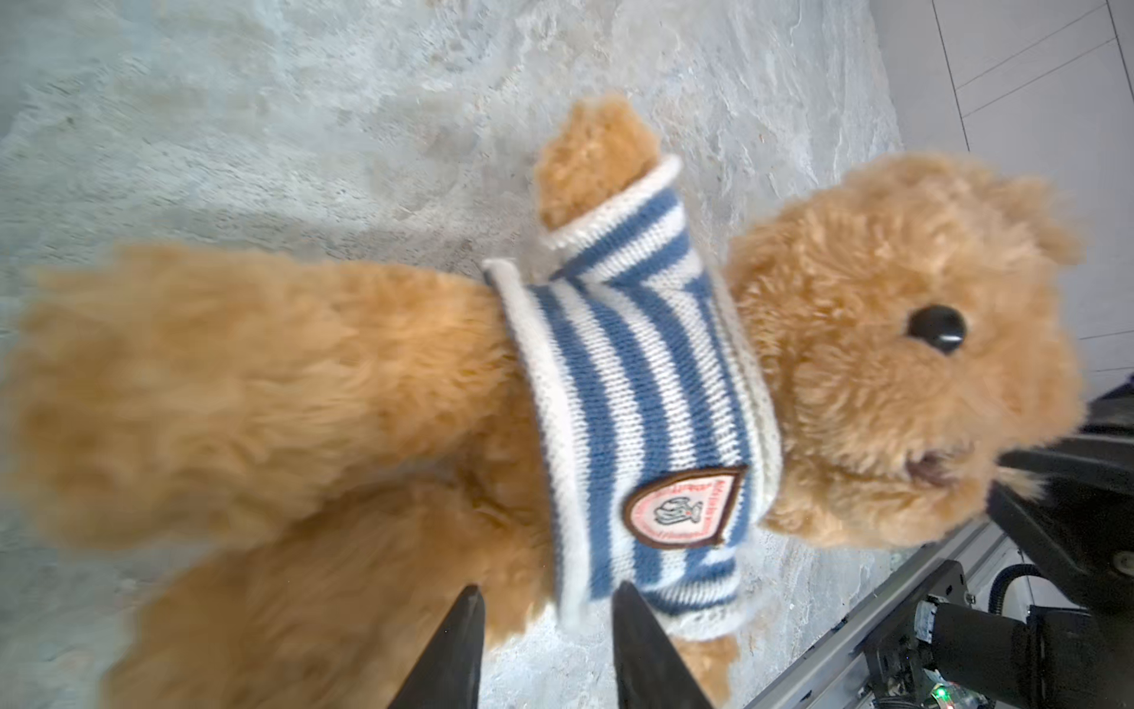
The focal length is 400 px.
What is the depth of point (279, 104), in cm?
18.0
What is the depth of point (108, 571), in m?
0.135
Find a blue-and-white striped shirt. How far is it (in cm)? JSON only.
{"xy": [638, 380], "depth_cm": 11.7}
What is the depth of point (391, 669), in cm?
10.8
